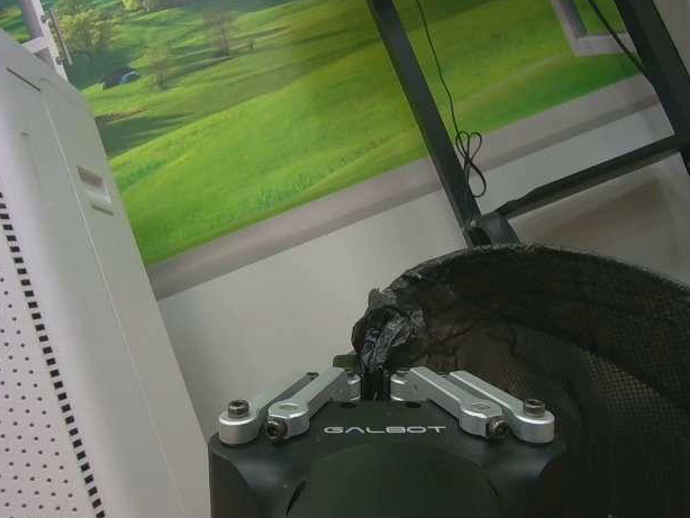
camera to the spot at x=306, y=192 distance pls
A. 36 cm B. 61 cm C. 104 cm

C.

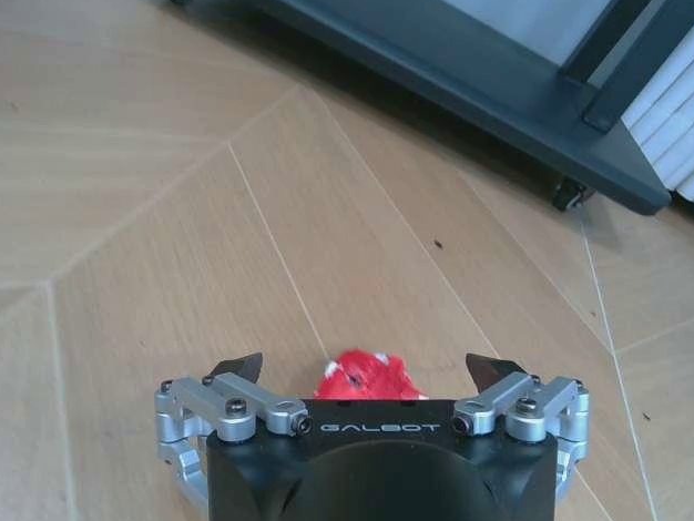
camera to the floor at x=162, y=192 distance pls
A. 15 cm B. 31 cm

B.

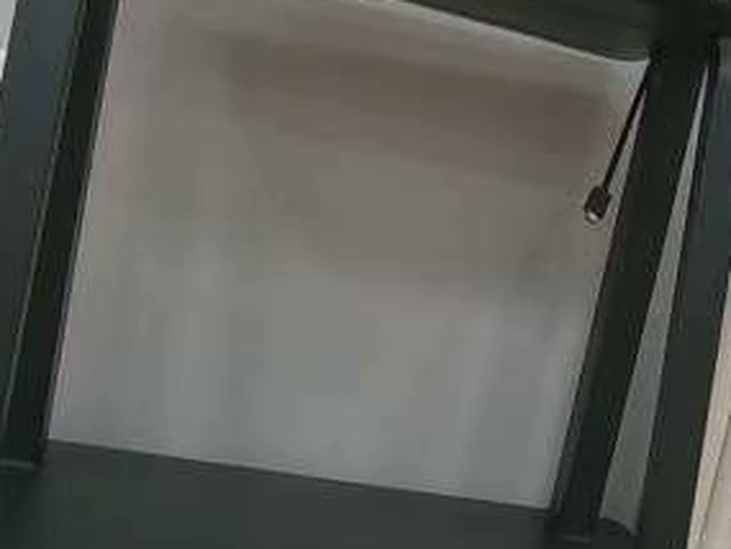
camera to the spot at x=88, y=519 distance pls
A. 164 cm B. 331 cm C. 82 cm

C.

